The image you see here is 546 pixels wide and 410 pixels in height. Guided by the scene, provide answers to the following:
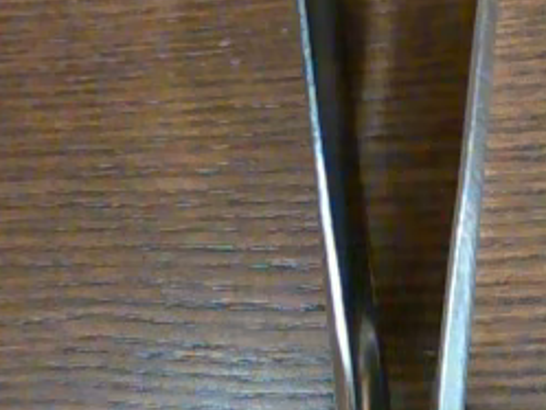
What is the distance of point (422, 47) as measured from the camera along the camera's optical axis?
0.279 feet

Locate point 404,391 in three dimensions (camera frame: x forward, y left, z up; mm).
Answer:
(94, -18, -25)

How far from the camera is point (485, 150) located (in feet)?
0.279

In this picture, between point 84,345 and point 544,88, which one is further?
point 84,345

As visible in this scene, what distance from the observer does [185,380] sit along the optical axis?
4.13 inches

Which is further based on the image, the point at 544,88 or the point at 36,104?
the point at 36,104

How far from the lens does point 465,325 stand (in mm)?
90

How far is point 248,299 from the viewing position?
0.325ft

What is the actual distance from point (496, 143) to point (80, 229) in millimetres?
58

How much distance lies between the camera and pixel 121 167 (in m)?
0.100

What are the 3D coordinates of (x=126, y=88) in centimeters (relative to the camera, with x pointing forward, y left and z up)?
(9.7, 1.8, 1.5)

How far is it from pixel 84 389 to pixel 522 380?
6.3 centimetres

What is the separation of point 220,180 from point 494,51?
39 millimetres

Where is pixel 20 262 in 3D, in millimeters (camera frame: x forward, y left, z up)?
(108, 35, -8)

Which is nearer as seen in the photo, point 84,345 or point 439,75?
point 439,75

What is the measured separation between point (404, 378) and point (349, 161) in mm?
30

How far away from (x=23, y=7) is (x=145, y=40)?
0.055ft

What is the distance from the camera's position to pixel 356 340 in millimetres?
93

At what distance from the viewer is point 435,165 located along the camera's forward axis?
8.7 cm

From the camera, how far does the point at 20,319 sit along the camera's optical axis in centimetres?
11.1
